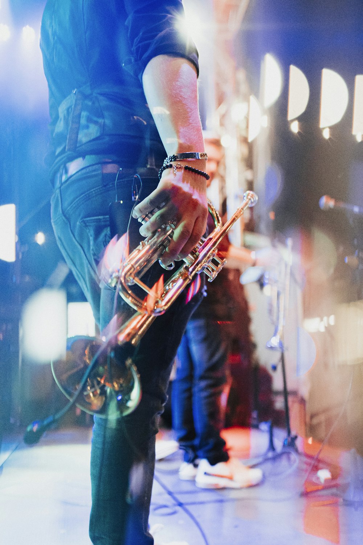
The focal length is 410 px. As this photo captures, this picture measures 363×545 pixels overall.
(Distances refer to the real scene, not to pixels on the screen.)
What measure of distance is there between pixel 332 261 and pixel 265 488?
46.2 inches

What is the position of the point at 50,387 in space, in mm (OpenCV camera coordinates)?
(-571, 503, 1780)

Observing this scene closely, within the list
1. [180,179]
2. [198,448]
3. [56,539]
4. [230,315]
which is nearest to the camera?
[180,179]

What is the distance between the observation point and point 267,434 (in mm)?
2117

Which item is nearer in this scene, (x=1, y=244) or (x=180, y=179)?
(x=180, y=179)

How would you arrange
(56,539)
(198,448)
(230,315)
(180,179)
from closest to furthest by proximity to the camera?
1. (180,179)
2. (56,539)
3. (198,448)
4. (230,315)

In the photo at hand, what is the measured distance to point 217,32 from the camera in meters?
2.10

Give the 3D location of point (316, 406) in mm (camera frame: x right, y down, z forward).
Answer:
(682, 674, 2061)

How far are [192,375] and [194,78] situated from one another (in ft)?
4.36

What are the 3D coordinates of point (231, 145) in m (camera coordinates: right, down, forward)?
(0.29, -0.74, 2.39)

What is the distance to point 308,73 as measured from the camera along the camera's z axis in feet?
7.07

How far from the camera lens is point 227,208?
7.52ft

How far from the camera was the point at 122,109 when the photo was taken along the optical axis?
26.7 inches

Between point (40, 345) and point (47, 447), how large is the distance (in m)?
0.43

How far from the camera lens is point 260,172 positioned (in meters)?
2.39

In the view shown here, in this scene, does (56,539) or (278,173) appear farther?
(278,173)

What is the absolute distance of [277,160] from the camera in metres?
2.33

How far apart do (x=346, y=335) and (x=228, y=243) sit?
2.47 ft

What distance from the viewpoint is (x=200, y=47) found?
2.12 m

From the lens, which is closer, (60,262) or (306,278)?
(60,262)

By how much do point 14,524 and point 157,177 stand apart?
95cm

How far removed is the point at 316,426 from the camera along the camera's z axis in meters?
2.01

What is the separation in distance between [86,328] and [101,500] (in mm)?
908
